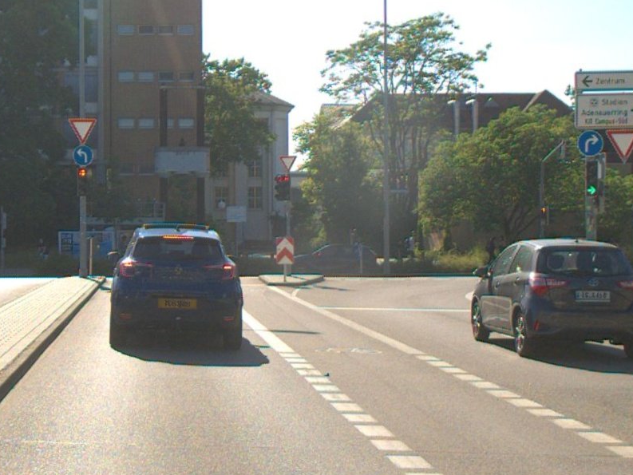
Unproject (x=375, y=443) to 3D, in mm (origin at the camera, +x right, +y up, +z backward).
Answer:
(434, -1478, -9826)

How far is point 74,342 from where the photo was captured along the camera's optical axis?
17581 millimetres

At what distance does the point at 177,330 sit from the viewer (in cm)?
1673

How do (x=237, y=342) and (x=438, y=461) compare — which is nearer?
(x=438, y=461)

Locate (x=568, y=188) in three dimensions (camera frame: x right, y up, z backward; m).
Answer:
(12.93, 2.39, -68.46)

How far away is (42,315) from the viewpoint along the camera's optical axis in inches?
815

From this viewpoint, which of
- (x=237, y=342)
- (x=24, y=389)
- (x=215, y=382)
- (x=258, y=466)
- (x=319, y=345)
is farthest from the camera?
(x=319, y=345)

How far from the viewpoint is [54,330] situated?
693 inches

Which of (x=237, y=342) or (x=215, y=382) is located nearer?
(x=215, y=382)

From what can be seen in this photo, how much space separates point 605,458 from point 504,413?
92.6 inches

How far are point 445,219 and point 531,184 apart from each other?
18.6ft

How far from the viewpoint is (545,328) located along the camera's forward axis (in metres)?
16.9

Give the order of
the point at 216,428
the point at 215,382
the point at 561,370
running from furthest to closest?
the point at 561,370, the point at 215,382, the point at 216,428

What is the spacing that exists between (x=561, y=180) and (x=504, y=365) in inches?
2073

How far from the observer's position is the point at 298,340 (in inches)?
747

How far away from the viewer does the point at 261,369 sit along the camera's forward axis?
14.8 m

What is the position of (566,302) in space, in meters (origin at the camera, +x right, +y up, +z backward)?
(3.16, -0.80, -16.90)

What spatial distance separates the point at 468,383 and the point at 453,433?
3.66 m

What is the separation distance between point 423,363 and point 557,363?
1755 millimetres

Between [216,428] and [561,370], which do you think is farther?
[561,370]

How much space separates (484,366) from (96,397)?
19.0 ft

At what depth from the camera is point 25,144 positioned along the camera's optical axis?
252ft

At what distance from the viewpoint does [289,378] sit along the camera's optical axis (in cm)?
1400
